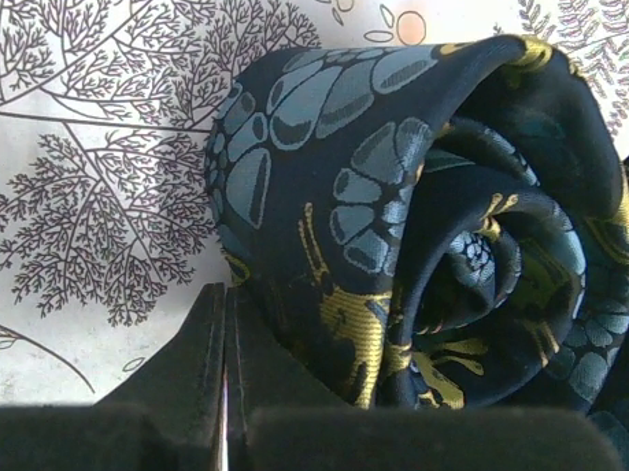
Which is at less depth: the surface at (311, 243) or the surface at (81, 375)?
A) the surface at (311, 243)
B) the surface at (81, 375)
A)
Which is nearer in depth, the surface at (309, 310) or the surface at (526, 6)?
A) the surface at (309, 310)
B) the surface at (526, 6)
A)
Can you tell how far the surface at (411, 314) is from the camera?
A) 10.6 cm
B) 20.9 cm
A)
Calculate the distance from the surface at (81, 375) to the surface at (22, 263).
3.2 cm
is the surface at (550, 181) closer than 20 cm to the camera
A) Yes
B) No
A)
